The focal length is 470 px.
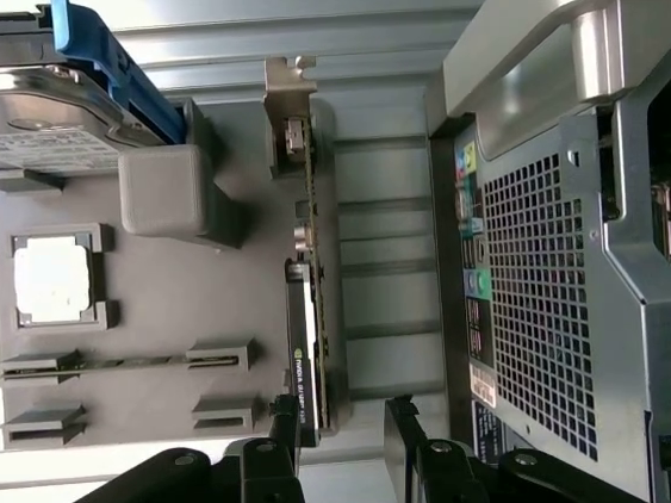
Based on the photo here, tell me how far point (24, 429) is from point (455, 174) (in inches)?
11.72

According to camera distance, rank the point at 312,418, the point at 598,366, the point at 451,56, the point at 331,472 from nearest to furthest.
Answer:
the point at 598,366 < the point at 312,418 < the point at 451,56 < the point at 331,472

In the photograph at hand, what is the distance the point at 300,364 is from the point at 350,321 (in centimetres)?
8.7

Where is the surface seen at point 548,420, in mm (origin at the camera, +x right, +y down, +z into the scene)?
(91, 72, 199)

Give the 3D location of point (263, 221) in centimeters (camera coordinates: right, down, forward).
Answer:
(-4.5, -1.9, 29.6)

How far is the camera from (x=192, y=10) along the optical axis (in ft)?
0.99

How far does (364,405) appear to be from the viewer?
301mm

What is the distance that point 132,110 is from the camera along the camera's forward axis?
7.43 inches

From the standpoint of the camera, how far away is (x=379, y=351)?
30.2 centimetres

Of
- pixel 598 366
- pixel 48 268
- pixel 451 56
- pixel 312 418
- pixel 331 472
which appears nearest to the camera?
pixel 598 366

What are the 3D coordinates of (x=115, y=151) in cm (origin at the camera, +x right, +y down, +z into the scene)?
(-11.0, -5.0, 23.1)

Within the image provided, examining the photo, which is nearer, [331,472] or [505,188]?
[505,188]

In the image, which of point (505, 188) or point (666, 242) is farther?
point (666, 242)

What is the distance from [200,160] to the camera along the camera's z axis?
0.515 feet

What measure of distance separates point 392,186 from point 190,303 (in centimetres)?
14.9

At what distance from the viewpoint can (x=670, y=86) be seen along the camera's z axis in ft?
0.96

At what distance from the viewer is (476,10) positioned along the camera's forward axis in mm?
309

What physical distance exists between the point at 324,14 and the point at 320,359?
0.717 ft

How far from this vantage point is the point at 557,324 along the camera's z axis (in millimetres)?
187

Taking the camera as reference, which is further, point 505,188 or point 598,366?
point 505,188

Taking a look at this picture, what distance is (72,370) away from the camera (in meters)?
0.27

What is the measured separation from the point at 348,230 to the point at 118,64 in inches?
6.74

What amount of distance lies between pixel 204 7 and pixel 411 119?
0.15 m
